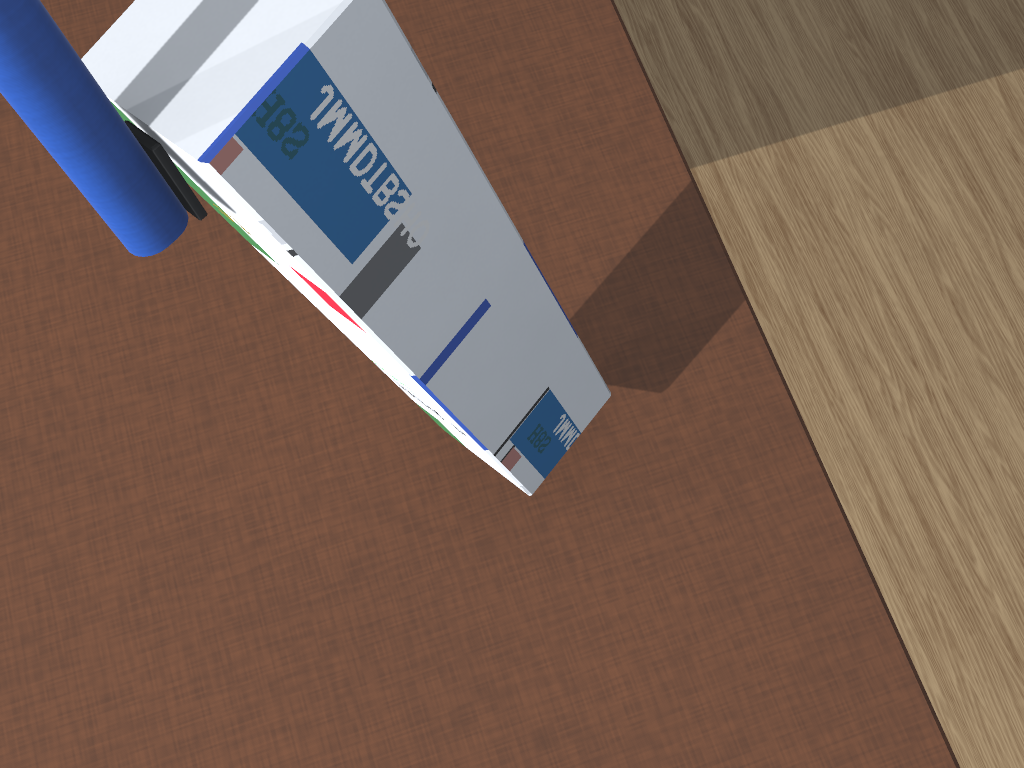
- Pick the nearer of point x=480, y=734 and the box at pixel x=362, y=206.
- the box at pixel x=362, y=206
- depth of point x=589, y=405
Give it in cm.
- 32.6 centimeters
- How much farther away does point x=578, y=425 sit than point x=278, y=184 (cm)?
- 14.7 centimeters
